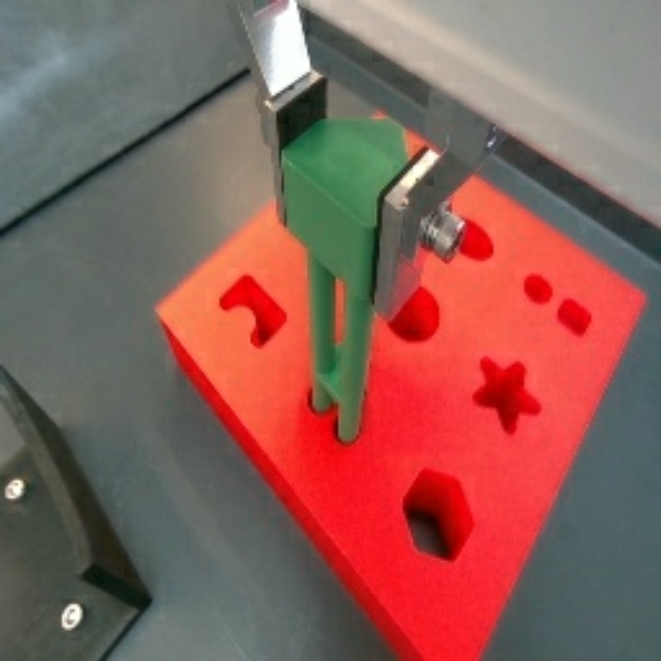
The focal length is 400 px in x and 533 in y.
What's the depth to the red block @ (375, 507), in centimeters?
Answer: 19.9 cm
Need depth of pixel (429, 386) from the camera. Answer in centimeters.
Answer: 23.0 cm
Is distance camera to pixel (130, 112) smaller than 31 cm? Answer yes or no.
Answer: no
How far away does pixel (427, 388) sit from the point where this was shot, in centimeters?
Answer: 22.9 cm
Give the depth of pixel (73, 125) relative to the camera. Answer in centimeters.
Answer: 37.1 cm
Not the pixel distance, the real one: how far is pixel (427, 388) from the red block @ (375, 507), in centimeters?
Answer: 6.0 cm
